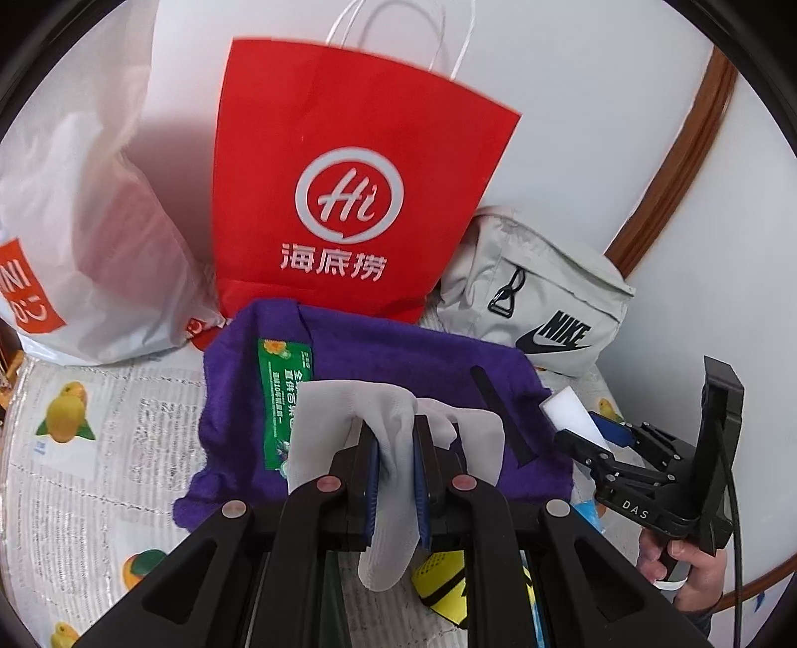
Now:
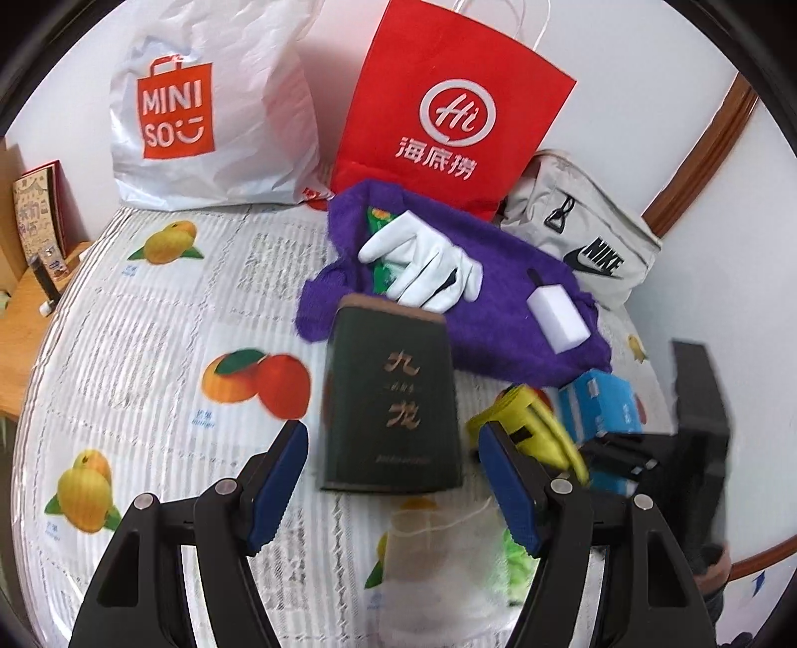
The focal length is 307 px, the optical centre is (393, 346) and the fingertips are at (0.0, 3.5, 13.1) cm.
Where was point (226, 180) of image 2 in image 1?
[92, 346]
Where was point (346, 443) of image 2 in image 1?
out of view
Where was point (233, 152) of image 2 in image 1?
[84, 322]
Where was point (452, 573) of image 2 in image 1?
out of view
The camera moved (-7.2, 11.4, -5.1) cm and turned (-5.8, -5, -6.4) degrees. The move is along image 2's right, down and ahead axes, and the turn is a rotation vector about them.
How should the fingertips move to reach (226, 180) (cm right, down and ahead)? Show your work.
Same point in image 1: (92, 346)
Lens distortion: too large to triangulate
Depth by eye ≈ 22.9 cm
Right of the camera ≈ -15.9 cm
Down from the camera ≈ -15.9 cm
Offset = (right, down, depth) - fingertips = (-15.9, -15.9, 22.9) - (0.0, 3.5, 13.1) = (-15.9, -19.4, 9.8) cm
Between the fingers? no
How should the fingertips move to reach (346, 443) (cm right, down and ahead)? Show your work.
Same point in image 1: out of view, so can't triangulate
Depth by eye ≈ 14.7 cm
Right of the camera ≈ -2.3 cm
Down from the camera ≈ 4.9 cm
Offset = (right, down, depth) - fingertips = (-2.3, 4.9, 14.7) - (0.0, 3.5, 13.1) = (-2.3, 1.4, 1.6) cm
Between the fingers? maybe
